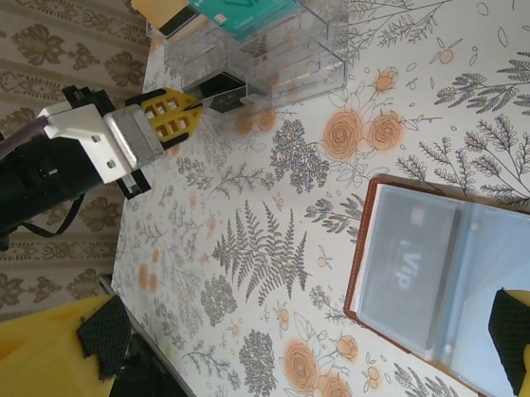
How far should I advance the hand so its fingertips are level with the VIP card at pixel x=412, y=260, in centimetres? No need to be exact.
12 cm
what sideways move puts the gripper in line with the VIP card at pixel x=412, y=260, in centimetres? No need to be exact.
7 cm right
Operator check: the card holder at pixel x=474, y=265 left or right of TCP?
right
How far ahead of the fingertips is the card holder at pixel x=474, y=265, measured along the gripper's pointing direction, in centimetres? No need to be exact.
9 cm
